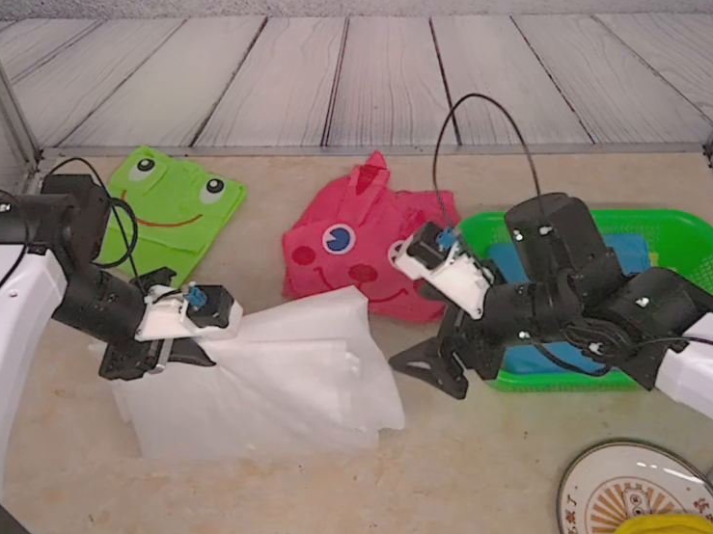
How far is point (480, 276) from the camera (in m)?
0.699
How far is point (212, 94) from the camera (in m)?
1.184
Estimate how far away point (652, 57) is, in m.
1.134
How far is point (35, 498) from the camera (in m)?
0.872
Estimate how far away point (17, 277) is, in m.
0.514
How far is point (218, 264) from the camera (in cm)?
108.0
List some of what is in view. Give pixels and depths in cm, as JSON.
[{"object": "round patterned plate", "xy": [609, 485], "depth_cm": 86.5}]
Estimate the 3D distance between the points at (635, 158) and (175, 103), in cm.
77.9
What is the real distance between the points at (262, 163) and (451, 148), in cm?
32.7
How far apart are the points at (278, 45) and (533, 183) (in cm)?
46.8
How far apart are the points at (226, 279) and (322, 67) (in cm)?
36.0
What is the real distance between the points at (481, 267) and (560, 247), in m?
0.128
